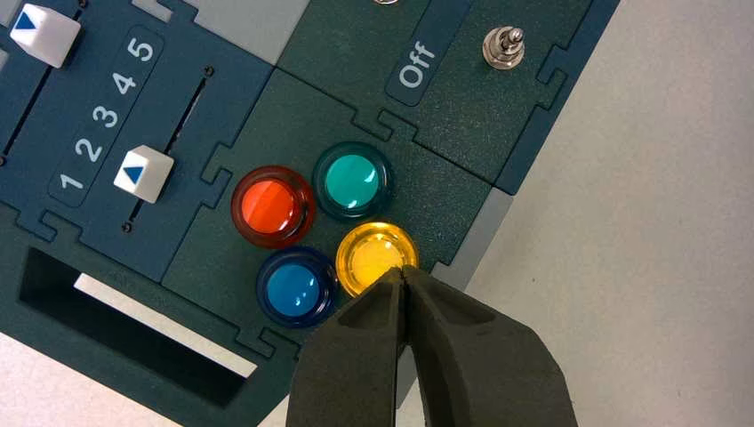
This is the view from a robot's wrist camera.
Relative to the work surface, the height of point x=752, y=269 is 0.0 centimetres.
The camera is 24.3 centimetres above the work surface.
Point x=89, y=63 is 8.6 centimetres above the work surface.
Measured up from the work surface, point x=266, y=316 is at 8.7 centimetres.
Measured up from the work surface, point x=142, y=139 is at 8.7 centimetres.
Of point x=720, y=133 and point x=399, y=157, point x=399, y=157 is higher.
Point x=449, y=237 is 8.7 centimetres above the work surface.
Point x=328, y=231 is 8.6 centimetres above the work surface.
